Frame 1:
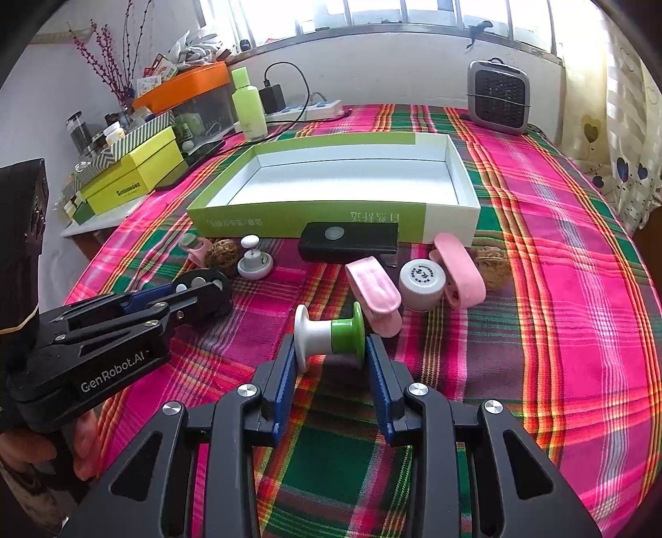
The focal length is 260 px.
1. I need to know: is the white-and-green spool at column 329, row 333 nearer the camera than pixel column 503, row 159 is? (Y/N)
Y
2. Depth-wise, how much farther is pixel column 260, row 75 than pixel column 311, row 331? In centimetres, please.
42.4
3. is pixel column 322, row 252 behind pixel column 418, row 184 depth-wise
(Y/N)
N
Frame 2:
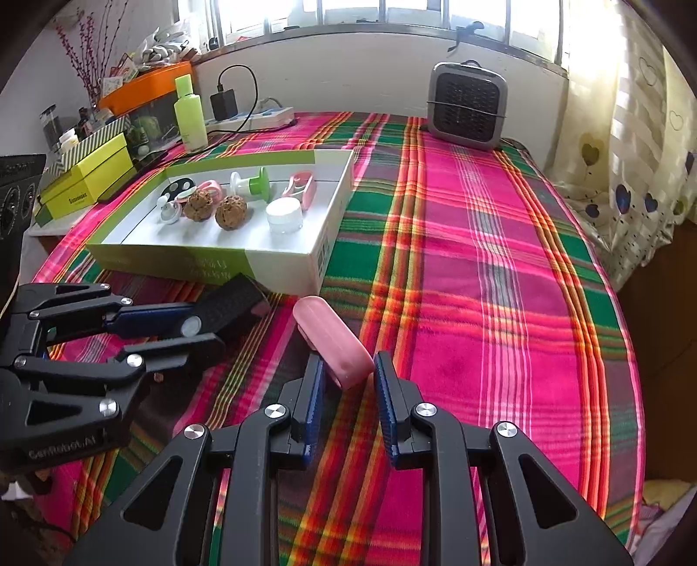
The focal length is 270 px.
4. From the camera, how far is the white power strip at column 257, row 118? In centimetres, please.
40.4
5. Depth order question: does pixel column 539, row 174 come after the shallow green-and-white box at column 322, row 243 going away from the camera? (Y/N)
Y
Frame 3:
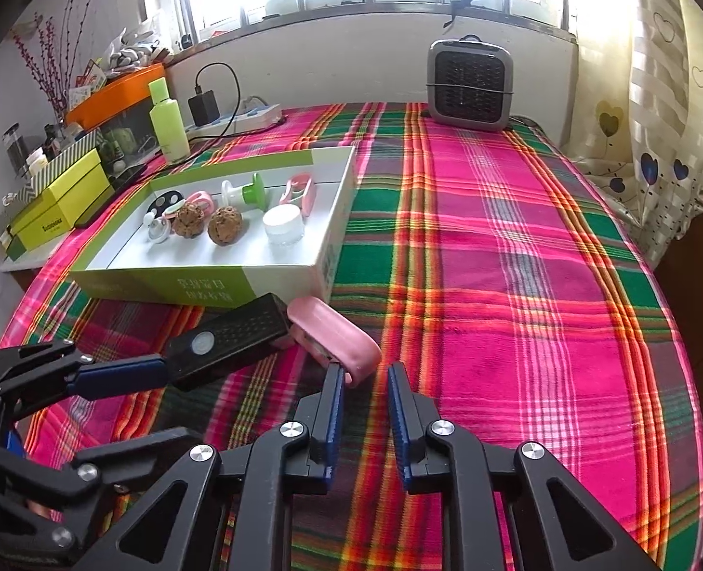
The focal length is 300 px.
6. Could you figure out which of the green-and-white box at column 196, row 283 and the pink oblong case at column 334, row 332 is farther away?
green-and-white box
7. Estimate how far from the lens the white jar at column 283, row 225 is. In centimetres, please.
19.1
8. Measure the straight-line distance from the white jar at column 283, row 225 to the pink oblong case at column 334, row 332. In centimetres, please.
9.6
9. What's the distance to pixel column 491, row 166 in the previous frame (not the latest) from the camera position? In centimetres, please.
28.9
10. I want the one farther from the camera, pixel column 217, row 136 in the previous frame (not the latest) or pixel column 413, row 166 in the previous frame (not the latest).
pixel column 217, row 136 in the previous frame (not the latest)
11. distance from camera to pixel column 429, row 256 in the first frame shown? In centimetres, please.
15.5
